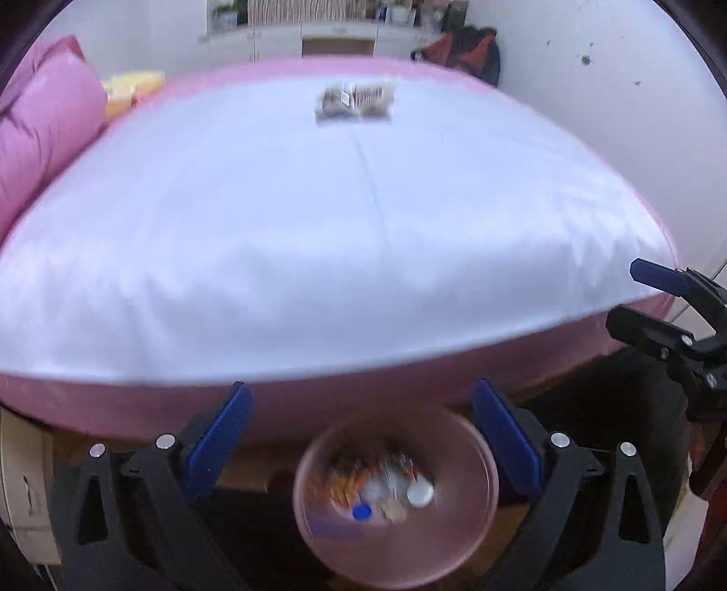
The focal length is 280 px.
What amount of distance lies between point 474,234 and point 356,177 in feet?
0.30

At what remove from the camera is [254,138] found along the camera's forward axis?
0.23 meters

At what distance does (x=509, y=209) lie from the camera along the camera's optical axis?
0.613 ft

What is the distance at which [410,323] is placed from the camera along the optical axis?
0.529ft

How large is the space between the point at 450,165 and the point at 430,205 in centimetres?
7.3

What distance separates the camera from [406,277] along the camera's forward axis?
160mm

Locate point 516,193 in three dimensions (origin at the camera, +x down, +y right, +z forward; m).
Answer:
(-0.097, 0.134, 0.202)

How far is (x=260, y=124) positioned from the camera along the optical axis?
257 mm

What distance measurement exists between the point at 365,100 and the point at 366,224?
0.847ft

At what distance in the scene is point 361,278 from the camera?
0.16m

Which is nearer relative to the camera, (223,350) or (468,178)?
(223,350)

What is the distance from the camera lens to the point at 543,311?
171 mm

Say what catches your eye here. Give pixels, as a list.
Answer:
- pink trash bin (482,523)

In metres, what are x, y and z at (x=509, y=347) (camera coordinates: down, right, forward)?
(0.030, 0.107, 0.182)

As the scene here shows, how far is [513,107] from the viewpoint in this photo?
1.585ft

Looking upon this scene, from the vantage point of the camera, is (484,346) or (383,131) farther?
(383,131)

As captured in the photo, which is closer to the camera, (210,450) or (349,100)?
(210,450)

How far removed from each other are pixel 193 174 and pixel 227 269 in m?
0.12
